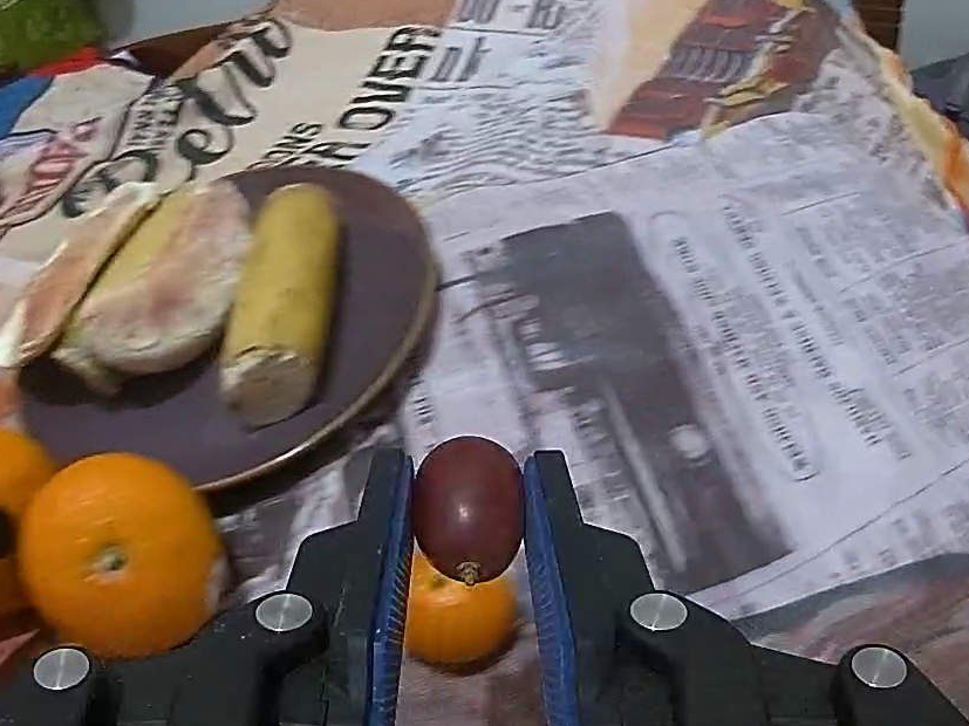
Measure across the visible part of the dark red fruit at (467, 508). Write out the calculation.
Real span: about 2.4 cm
Endpoints: (467, 437), (467, 582)
Span in pixels = 582 - 437 = 145 px
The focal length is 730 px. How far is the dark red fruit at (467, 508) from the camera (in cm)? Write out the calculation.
Distance from the camera = focal length * real span / span in pixels = 730 * 2.4 / 145 = 12.1 cm
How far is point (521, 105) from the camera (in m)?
0.447
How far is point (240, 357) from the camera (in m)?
0.244
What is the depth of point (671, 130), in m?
0.382
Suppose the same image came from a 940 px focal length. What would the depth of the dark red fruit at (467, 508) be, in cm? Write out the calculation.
Distance from the camera = focal length * real span / span in pixels = 940 * 2.4 / 145 = 15.6 cm
